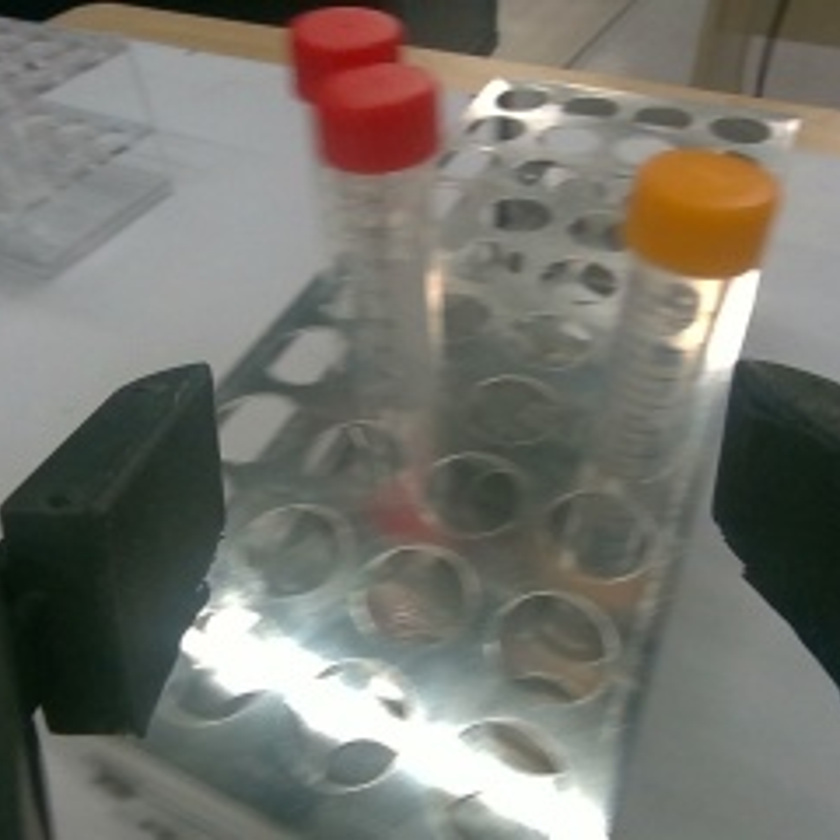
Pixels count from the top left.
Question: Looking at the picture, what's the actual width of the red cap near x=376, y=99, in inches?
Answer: 0.7 inches

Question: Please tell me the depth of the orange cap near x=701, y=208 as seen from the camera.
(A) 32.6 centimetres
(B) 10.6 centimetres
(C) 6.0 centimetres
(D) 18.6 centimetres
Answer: B

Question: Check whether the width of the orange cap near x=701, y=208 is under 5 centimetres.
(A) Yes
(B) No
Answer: A

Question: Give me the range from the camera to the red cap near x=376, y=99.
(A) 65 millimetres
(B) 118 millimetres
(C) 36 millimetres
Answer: B

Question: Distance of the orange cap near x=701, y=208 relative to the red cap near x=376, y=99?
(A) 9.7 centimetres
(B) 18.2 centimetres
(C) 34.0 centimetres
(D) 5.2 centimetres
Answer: D

